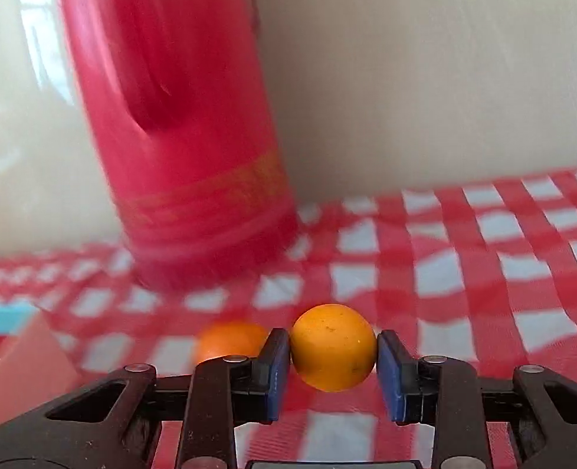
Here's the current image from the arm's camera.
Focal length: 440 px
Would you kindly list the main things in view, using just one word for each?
Gripper, balls, jug, cloth, wall
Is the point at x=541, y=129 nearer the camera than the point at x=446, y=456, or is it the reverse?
point at x=446, y=456
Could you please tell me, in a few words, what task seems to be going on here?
Grasping a small round orange object
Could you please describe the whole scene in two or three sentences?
A black gripper with bluish-grey pads holds a small, round orange object above a red and white checked cloth. Behind it are a similar blurry orange object and a tall red jug-like container with a handle, in front of a plain pale background. Part of a pinkish object is also visible at the left edge.
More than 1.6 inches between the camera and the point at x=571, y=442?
Yes
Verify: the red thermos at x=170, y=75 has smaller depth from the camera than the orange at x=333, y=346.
No
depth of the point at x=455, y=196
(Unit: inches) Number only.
14.2
